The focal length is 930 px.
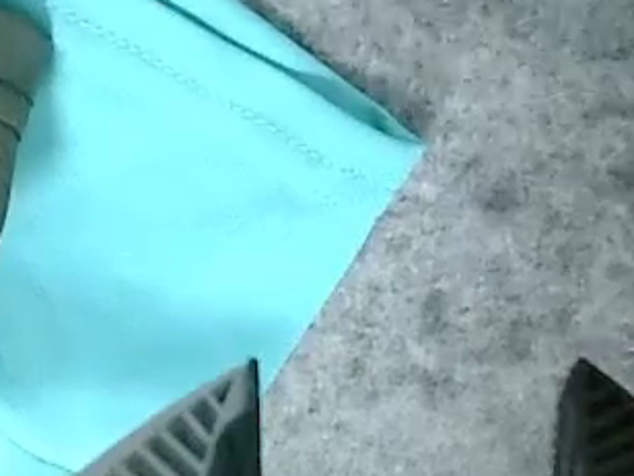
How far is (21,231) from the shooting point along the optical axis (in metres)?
0.182

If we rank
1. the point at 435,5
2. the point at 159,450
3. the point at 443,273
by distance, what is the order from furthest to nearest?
the point at 443,273
the point at 435,5
the point at 159,450

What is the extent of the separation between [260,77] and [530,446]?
0.109m

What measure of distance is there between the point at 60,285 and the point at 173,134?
38mm

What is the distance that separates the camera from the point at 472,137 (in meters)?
0.182

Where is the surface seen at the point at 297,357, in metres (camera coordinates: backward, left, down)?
(-0.204, 0.004, 0.026)

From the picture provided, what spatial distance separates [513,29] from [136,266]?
8.6cm

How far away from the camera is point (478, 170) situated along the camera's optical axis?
185 millimetres

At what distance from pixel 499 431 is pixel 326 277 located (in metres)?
0.062

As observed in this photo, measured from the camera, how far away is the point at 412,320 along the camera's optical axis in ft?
0.659

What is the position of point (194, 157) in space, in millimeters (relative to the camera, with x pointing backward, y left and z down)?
(-177, 23, -15)

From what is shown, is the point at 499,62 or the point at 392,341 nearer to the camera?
the point at 499,62

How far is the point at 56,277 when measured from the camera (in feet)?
0.604

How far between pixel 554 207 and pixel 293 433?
0.078m

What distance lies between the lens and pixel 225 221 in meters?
0.182

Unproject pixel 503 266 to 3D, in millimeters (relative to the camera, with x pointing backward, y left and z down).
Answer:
(-195, -39, 6)

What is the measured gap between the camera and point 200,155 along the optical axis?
17.7 cm

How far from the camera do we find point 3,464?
0.188 m

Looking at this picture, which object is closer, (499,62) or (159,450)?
(159,450)

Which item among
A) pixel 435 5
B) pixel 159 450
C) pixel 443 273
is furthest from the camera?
pixel 443 273

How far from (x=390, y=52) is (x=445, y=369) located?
0.073 m

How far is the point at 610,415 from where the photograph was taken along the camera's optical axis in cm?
11.1
